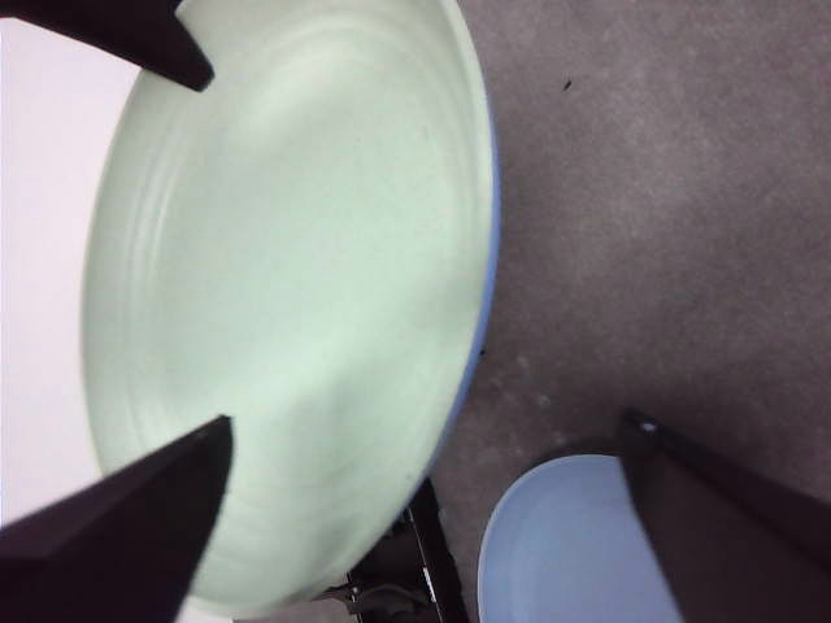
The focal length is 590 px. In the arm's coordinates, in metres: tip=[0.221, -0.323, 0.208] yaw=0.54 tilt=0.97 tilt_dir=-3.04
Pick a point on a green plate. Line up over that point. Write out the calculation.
Green plate: at (292, 243)
Spot straight below the gripper: (427, 431)
Offset right in the image ≈ -0.078 m
Offset up in the image ≈ 0.050 m
Image right, in the arm's axes = (cos(yaw), sin(yaw)) = (cos(0.54), sin(0.54)) = (0.858, 0.514)
Image up, in the arm's axes = (-sin(yaw), cos(yaw)) = (-0.514, 0.858)
Move = offset right * image right + offset up * image up = -0.078 * (0.858, 0.514) + 0.050 * (-0.514, 0.858) = (-0.093, 0.003) m
New position = tip + move = (0.221, -0.323) + (-0.093, 0.003) = (0.128, -0.320) m
Distance to move = sqrt((-0.093)^2 + 0.003^2) = 0.093 m
Lined up before moving (within 0.02 m)? 0.093 >= 0.02, so no
